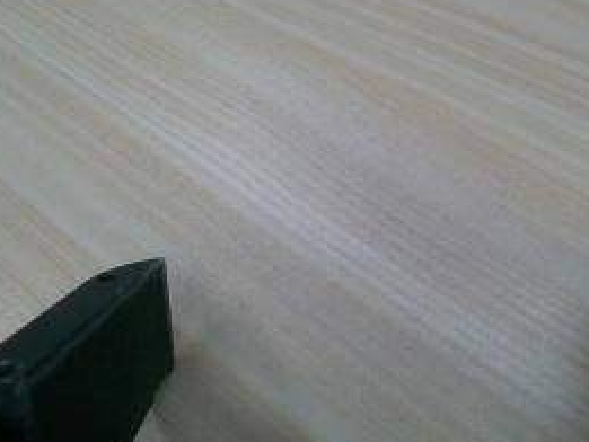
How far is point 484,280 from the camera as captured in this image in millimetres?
103

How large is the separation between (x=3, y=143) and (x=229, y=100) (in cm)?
5.8

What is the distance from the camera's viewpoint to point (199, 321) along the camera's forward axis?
0.107 meters

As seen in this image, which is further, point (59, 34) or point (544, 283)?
point (59, 34)

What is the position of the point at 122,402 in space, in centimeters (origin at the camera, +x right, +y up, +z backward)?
(-2.2, -2.4, -6.7)

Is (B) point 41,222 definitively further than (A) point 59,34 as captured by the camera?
No

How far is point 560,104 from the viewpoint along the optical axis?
0.409ft

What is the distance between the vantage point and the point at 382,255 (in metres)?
0.109

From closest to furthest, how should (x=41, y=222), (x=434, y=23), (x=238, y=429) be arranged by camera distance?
(x=238, y=429), (x=41, y=222), (x=434, y=23)

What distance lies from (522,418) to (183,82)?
0.118m

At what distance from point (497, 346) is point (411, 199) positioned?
0.039m

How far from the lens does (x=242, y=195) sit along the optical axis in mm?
121

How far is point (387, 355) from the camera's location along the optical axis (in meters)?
0.098

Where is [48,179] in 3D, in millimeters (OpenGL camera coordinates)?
(-60, 10, -129)

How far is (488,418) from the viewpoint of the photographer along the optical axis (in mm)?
90

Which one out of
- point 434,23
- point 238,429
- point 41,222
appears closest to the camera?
point 238,429

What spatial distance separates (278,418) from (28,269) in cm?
6.6

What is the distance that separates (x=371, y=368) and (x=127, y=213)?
0.067m

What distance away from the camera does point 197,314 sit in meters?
0.107

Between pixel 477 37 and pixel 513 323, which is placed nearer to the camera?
pixel 513 323

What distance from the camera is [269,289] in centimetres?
10.8

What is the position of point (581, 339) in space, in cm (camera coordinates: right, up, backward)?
(6.0, -2.5, -9.5)

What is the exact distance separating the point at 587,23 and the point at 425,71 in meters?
0.053
